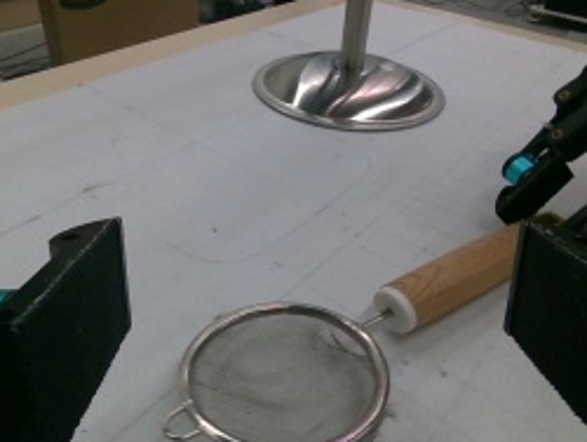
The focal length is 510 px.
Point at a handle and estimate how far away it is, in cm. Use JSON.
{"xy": [428, 292], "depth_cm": 20.3}
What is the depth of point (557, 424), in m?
0.177
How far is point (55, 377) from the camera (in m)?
0.076
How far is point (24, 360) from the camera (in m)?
0.068
